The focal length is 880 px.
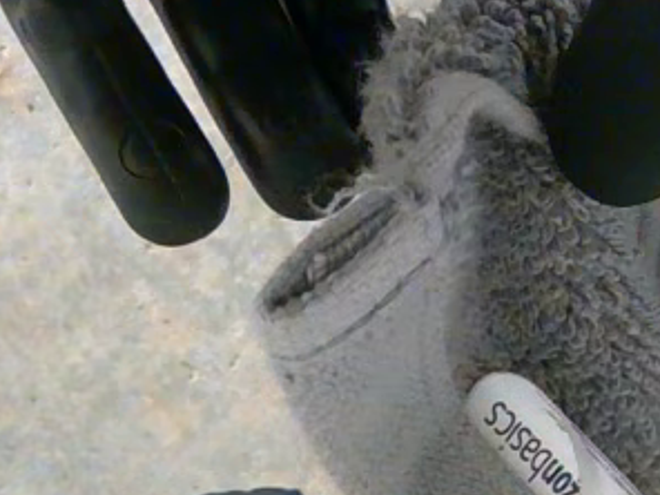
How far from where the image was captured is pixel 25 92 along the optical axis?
0.61m

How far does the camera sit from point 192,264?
62.7 cm

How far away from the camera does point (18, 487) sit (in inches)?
24.16

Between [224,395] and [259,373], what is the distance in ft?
0.10

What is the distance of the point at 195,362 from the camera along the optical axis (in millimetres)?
629

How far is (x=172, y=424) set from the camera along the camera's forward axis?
0.63m

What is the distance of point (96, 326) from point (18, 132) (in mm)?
142

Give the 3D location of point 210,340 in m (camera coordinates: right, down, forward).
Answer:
(-0.083, 0.065, 0.630)

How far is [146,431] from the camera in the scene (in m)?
0.62

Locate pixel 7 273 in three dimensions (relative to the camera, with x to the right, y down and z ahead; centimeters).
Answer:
(-21.6, 1.7, 61.1)

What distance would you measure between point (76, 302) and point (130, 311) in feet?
0.12

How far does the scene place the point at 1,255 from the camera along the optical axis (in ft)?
2.00

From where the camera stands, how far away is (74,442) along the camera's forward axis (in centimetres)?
61.8

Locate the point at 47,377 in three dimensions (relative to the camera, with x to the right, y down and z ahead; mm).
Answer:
(-191, 89, 615)

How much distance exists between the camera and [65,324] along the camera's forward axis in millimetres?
617
